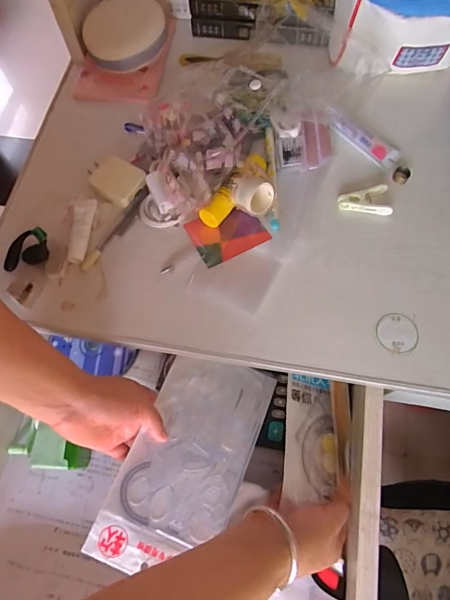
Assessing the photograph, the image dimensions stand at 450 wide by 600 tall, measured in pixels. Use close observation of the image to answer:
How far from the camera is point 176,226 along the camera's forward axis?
44.1 centimetres

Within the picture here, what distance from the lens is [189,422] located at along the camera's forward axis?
1.438ft

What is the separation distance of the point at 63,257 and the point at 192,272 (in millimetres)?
138

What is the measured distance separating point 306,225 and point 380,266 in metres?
0.090

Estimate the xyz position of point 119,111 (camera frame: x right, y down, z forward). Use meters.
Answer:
(-0.136, -0.242, 0.513)

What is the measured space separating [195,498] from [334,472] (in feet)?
0.478

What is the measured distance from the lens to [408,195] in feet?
1.481

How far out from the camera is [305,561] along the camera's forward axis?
0.323m

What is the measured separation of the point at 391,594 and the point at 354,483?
190 millimetres

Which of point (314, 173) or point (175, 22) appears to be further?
point (175, 22)

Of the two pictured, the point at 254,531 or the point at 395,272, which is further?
the point at 395,272

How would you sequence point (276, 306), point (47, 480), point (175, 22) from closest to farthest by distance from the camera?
1. point (276, 306)
2. point (47, 480)
3. point (175, 22)

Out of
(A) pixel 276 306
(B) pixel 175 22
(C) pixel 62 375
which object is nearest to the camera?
(C) pixel 62 375

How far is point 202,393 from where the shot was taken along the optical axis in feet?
1.492

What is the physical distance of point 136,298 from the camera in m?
0.418

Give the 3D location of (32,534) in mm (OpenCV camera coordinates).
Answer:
(-222, 271, 462)

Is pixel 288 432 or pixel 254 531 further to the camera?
pixel 288 432

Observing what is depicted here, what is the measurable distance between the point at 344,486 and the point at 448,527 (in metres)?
0.366

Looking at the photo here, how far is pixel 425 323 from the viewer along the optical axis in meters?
0.400

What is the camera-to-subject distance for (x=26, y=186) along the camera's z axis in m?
0.473

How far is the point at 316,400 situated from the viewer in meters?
0.440

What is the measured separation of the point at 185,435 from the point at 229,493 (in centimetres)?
7.4

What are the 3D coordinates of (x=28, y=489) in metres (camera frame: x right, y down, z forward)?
(-0.233, 0.225, 0.476)
